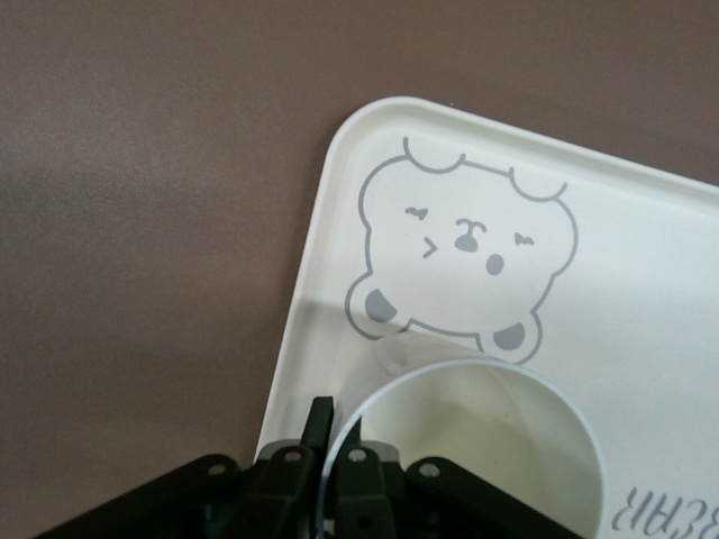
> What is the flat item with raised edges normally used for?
Carrying or serving things
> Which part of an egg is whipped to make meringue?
The egg white
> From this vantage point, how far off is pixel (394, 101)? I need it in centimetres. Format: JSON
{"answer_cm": 18}
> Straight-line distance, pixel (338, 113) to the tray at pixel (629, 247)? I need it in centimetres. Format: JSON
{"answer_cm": 15}
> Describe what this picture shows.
A black gripper holds the rim of a white cup over a white tray printed with a grey cartoon bear, on a brown surface.
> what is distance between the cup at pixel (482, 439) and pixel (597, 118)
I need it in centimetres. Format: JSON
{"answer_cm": 16}
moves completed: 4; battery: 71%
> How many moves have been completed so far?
4 moves have been completed.
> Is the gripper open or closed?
Closed on a rim
